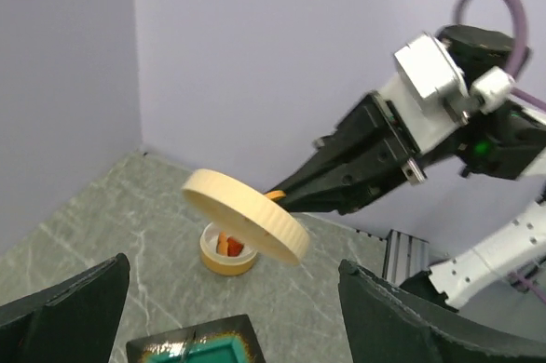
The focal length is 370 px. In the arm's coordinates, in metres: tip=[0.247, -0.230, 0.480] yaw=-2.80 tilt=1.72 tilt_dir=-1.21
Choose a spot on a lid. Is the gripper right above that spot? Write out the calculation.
Lid: pixel (245, 213)
Where the gripper would land: below the image
Error right in the image ≈ 0.008 m
Error up in the image ≈ 0.089 m
Image right, in the arm's axes = (cos(yaw), sin(yaw)) = (cos(-2.80), sin(-2.80)) = (-0.942, -0.335)
Image up, in the arm's axes = (-sin(yaw), cos(yaw)) = (0.335, -0.942)
Move = error right × image right + error up × image up = 0.008 × (-0.942, -0.335) + 0.089 × (0.335, -0.942) = (0.022, -0.087) m
Goal = tip + move = (0.247, -0.230) + (0.022, -0.087) = (0.269, -0.317) m
Length of the move = √(0.022² + (-0.087)²) = 0.090 m
Lined up (within 0.02 m)? 0.090 ≥ 0.02, so no
